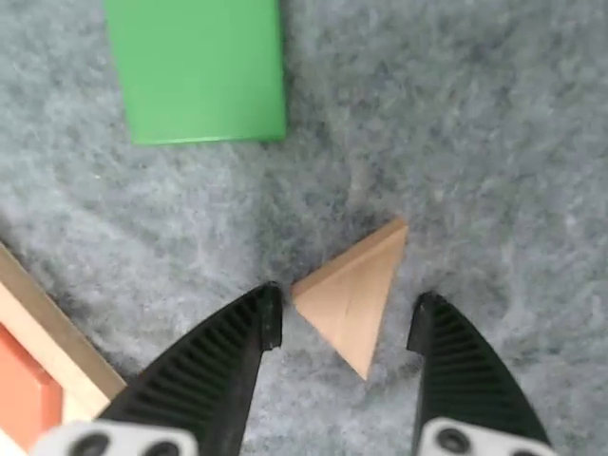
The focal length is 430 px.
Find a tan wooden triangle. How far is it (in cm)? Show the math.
Pixel: (352, 284)
Endpoints: (306, 277), (385, 300)
Apparent size = sqrt((385 - 306)**2 + (300 - 277)**2) = 82 px
Physical size ~ 2.2 cm
Depth = focal length * physical size / apparent size = 430 * 2.2 / 82 = 11.5 cm
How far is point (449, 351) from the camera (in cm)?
9.7
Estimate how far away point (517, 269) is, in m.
0.11
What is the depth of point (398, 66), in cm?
9.8
